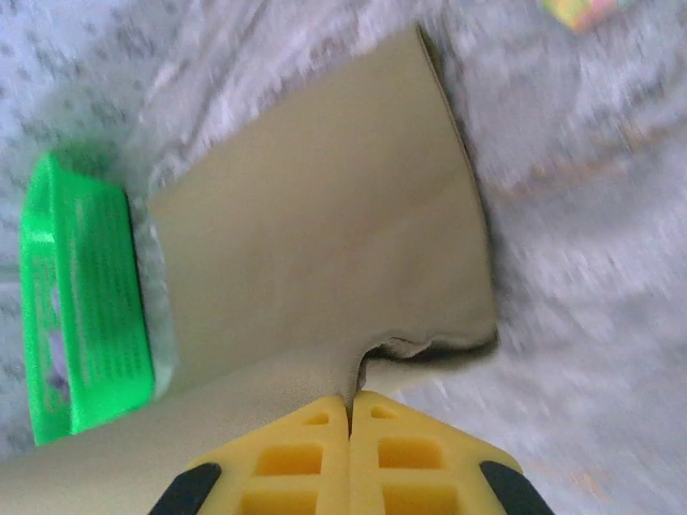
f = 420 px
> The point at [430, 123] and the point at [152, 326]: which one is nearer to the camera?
point at [430, 123]
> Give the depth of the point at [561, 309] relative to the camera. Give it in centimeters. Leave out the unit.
18.9
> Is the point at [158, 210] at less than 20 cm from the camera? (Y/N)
N
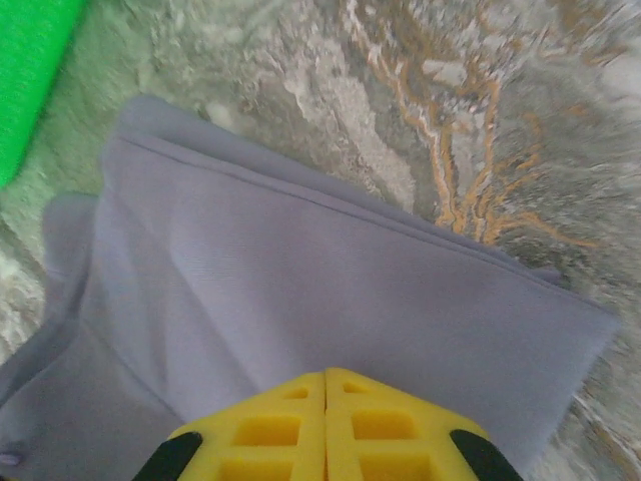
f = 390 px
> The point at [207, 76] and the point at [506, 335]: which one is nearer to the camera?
point at [506, 335]
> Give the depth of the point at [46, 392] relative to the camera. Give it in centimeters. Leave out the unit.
17.6
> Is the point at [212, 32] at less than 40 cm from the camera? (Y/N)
Y
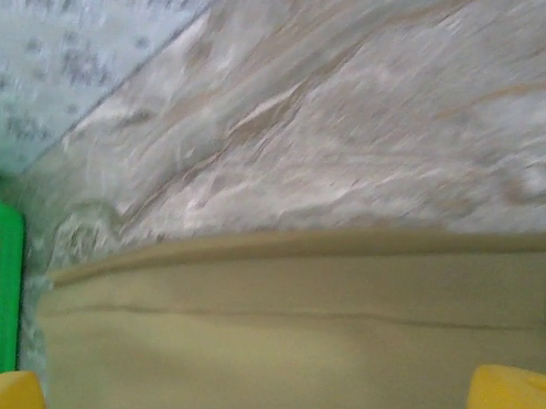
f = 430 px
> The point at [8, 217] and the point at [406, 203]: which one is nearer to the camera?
point at [406, 203]
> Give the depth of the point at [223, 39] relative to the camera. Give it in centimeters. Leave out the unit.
32.1
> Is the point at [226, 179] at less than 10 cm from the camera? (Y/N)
N
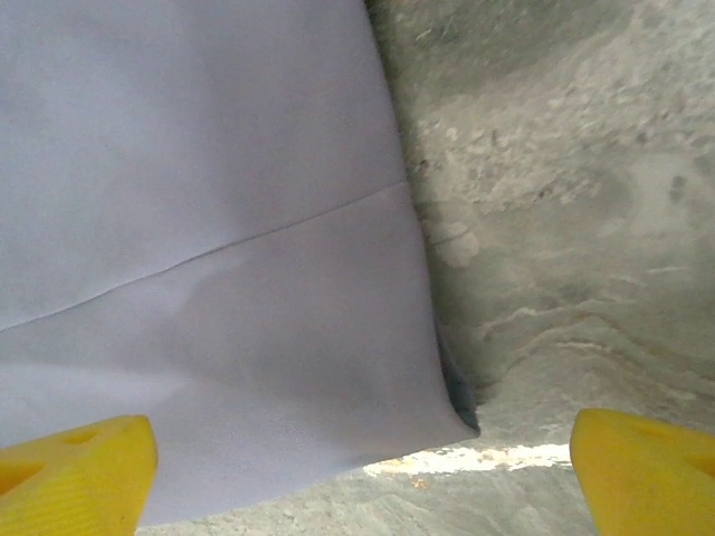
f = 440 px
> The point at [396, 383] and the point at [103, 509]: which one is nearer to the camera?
point at [103, 509]
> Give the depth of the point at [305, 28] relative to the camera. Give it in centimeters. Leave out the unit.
12.1
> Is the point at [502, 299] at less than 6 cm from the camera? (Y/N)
N
